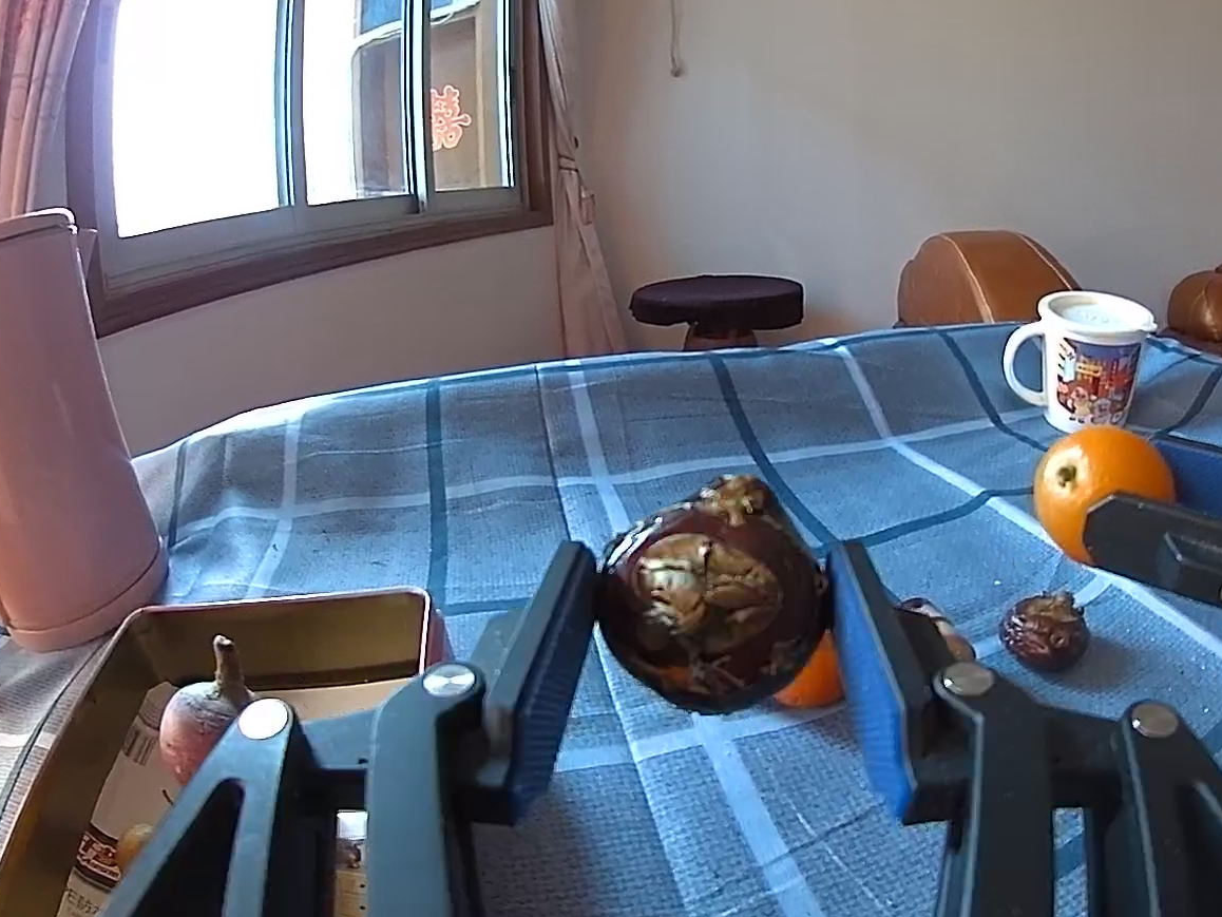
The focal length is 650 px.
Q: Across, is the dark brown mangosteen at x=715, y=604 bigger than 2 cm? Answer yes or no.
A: yes
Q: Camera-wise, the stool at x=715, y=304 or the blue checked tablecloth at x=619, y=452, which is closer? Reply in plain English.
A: Comparing how far the stool at x=715, y=304 and the blue checked tablecloth at x=619, y=452 are from the camera, the nearer is the blue checked tablecloth.
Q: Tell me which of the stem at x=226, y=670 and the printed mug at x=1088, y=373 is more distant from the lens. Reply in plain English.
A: Checking the stem at x=226, y=670 against the printed mug at x=1088, y=373, the farther from the camera turns out to be the printed mug.
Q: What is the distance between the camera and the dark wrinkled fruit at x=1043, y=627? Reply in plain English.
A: The camera is separated from the dark wrinkled fruit at x=1043, y=627 by 22.2 cm.
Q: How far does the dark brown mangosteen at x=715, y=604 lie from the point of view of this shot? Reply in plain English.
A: The estimated depth of the dark brown mangosteen at x=715, y=604 from the camera is 10.3 cm.
